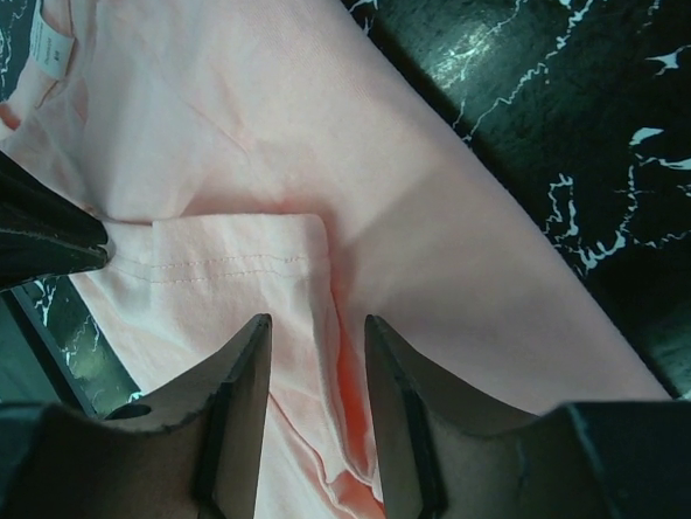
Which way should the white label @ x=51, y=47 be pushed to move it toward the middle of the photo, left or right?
right

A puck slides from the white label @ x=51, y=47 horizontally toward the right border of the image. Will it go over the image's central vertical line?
yes

